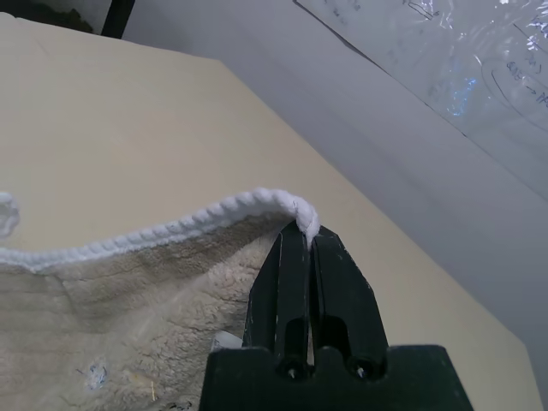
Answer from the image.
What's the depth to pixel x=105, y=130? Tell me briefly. Roughly 48.9 cm.
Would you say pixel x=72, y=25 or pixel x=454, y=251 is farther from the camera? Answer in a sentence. I think pixel x=72, y=25.
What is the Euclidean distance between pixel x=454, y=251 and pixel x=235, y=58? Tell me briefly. Just about 109.4 cm.
